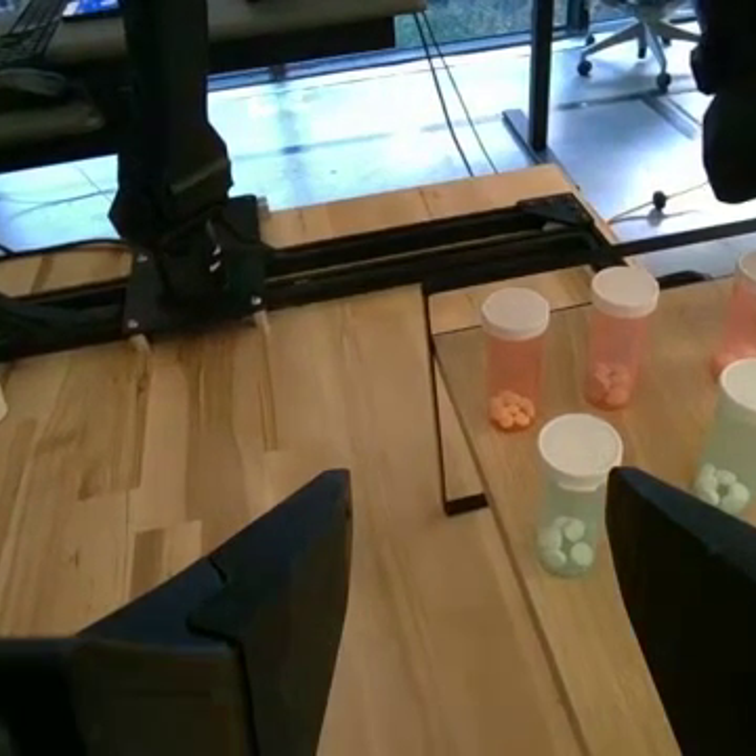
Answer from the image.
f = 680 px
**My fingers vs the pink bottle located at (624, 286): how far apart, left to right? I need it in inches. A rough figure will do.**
For the pink bottle located at (624, 286): 3 inches right.

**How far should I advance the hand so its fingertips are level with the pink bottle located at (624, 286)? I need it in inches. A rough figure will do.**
7 inches from the fingertips.

